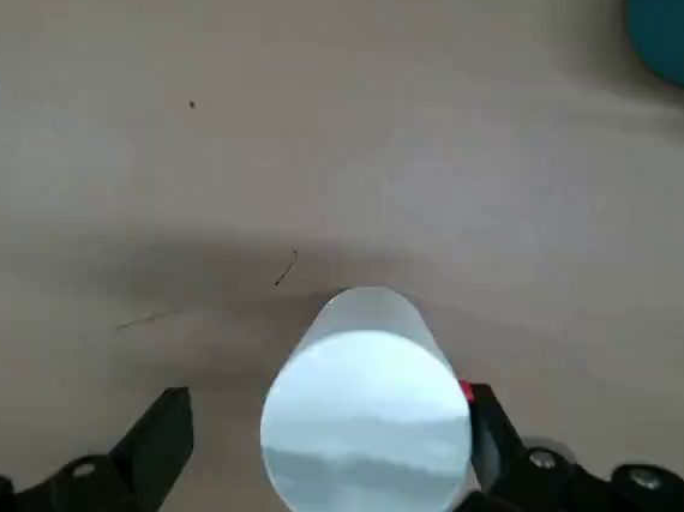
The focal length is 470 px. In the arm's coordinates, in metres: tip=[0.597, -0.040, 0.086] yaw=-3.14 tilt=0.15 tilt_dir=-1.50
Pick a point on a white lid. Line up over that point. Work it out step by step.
White lid: pixel (366, 410)
Going straight down, the gripper lands at: (332, 388)
Error right in the image ≈ 0.012 m
Error up in the image ≈ 0.004 m
Image right, in the arm's axes = (cos(yaw), sin(yaw)) = (cos(-3.14), sin(-3.14)) = (-1.000, -0.002)
Image up, in the arm's axes = (-sin(yaw), cos(yaw)) = (0.002, -1.000)
Move = error right × image right + error up × image up = 0.012 × (-1.000, -0.002) + 0.004 × (0.002, -1.000) = (-0.012, -0.004) m
New position = tip + move = (0.597, -0.040) + (-0.012, -0.004) = (0.585, -0.044) m
Distance to move = √((-0.012)² + (-0.004)²) = 0.013 m
Already lined up (within 0.02 m)? 0.013 < 0.02, so yes
